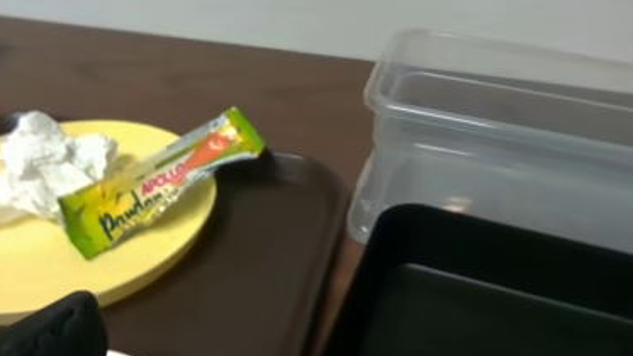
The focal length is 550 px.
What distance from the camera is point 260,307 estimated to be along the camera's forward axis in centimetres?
31.7

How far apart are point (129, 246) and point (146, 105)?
0.195 metres

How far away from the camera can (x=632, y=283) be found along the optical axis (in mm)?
302

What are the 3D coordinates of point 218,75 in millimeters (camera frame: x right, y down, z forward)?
(-98, -105, 563)

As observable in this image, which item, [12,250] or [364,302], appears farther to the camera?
[12,250]

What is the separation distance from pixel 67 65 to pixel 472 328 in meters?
0.468

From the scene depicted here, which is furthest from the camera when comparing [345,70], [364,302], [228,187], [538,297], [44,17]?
[44,17]

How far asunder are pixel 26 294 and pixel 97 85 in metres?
0.267

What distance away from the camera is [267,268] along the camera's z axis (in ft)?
1.122

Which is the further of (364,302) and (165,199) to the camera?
(165,199)

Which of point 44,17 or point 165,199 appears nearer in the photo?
point 165,199

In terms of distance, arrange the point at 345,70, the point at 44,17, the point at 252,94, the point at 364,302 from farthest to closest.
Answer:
the point at 44,17, the point at 345,70, the point at 252,94, the point at 364,302

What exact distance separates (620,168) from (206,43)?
453 mm

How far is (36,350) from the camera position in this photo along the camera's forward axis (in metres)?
0.083

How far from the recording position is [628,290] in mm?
305

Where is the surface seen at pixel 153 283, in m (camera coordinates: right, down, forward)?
(-0.092, 0.060, 0.329)

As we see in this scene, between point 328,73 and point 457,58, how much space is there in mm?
203

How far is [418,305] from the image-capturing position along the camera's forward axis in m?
0.320

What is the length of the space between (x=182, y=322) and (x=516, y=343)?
18.1cm

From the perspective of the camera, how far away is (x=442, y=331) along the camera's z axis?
1.002 feet

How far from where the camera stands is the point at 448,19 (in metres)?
0.574

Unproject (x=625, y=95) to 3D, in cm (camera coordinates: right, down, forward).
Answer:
(22.5, -6.0, 37.9)

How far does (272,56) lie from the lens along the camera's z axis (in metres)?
0.611
